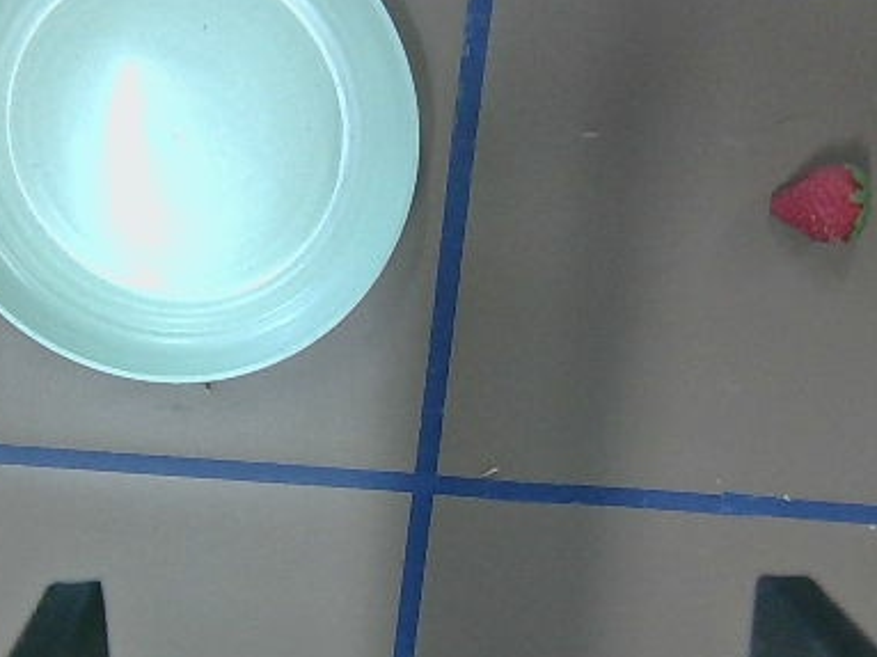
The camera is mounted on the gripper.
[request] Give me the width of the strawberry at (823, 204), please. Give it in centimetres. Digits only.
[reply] 3.7
